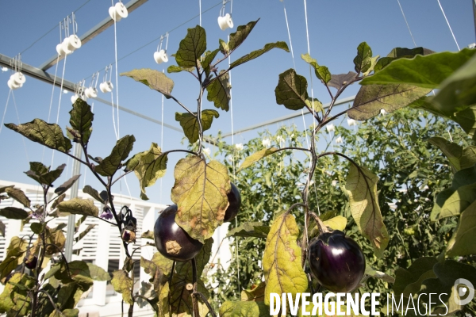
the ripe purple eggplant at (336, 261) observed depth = 27 inches
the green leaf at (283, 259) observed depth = 27 inches
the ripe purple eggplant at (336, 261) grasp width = 4 inches
